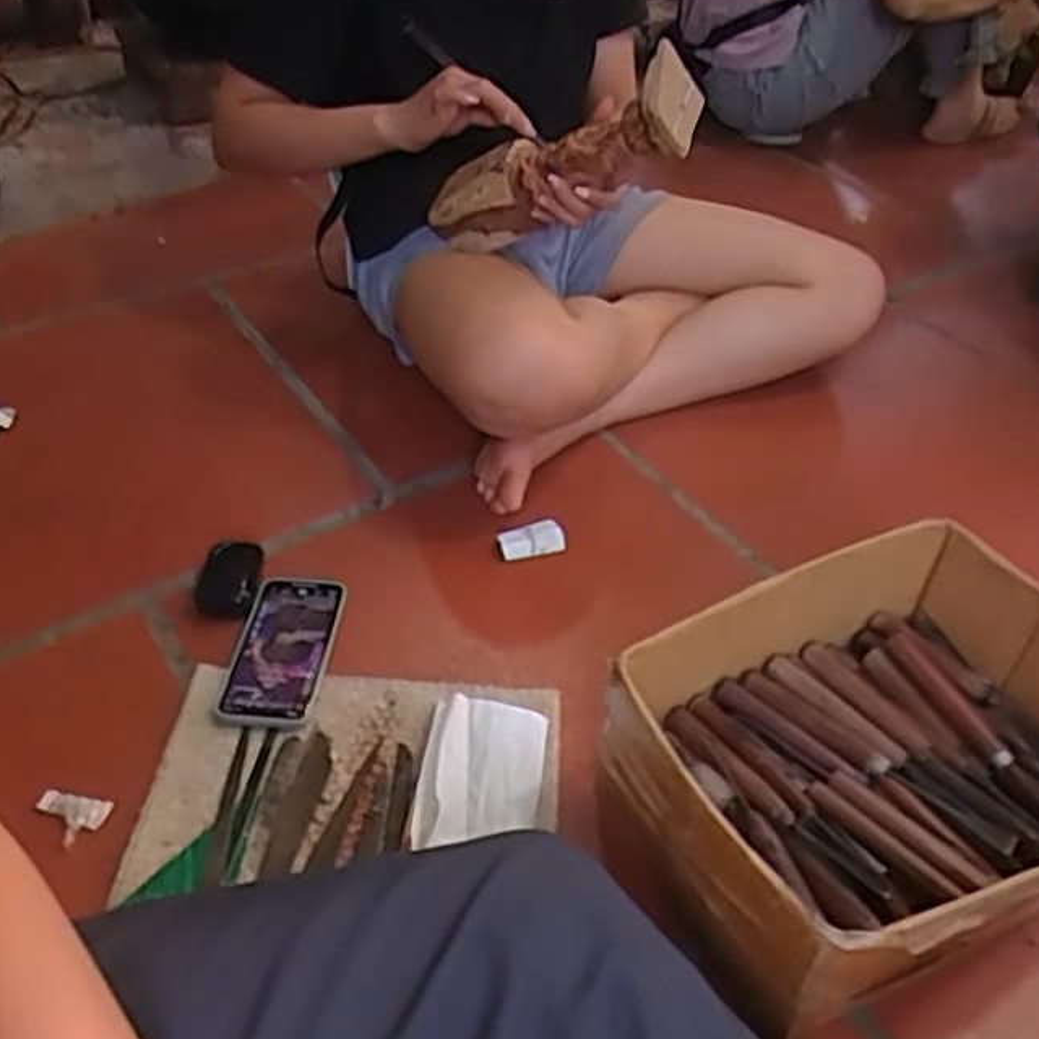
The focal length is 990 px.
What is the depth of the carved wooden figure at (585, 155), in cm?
99.7
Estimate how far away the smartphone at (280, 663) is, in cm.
85.9
